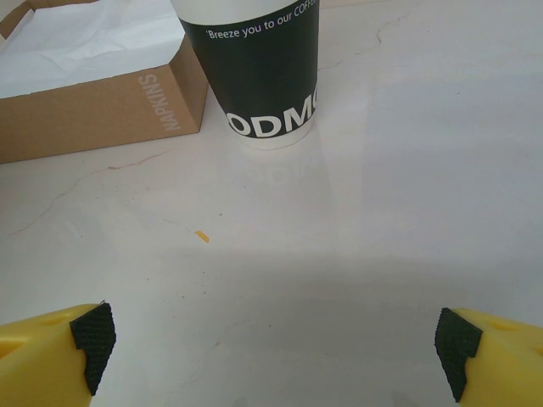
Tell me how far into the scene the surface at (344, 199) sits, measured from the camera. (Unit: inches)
about 7.6 inches

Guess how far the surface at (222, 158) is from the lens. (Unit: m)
about 0.234 meters

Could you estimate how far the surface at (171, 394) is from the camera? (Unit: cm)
about 14.5 centimeters

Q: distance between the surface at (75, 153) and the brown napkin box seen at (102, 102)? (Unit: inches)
about 2.4 inches

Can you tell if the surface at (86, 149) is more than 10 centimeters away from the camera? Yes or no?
yes

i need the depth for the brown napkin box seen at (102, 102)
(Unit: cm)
about 23.4 centimeters

